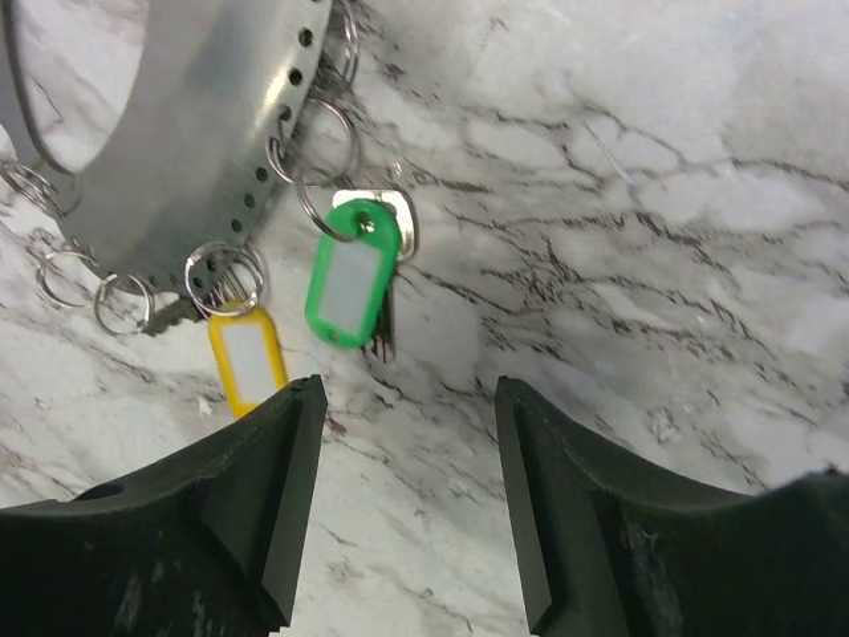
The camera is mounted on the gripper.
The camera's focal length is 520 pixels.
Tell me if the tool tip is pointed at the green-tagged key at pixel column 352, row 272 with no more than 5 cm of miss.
yes
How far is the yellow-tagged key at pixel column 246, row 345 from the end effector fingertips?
6.2 cm
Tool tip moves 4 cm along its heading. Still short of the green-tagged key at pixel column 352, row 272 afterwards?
no
